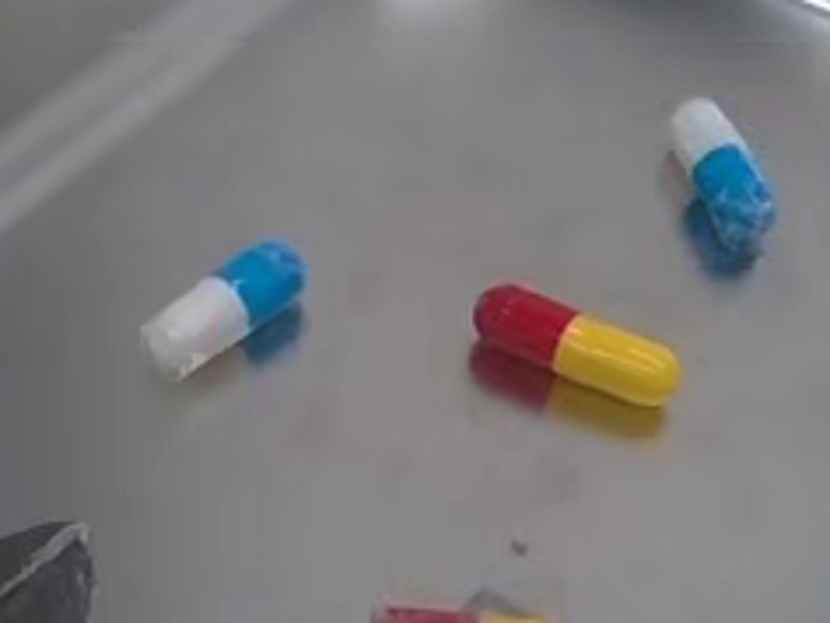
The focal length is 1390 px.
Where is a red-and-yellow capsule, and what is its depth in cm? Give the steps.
Position in the image: (593, 355)
Opposite edges: (476, 305), (677, 388)
Size in the image = √((677 - 476)² + (388 - 305)²) = 217 px
Real size ≈ 2.3 cm
Distance = focal length · real size / size in the image = 1390 · 2.3 / 217 = 14.7 cm
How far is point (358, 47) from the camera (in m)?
0.185
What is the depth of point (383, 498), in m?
0.134
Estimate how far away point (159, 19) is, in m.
0.186
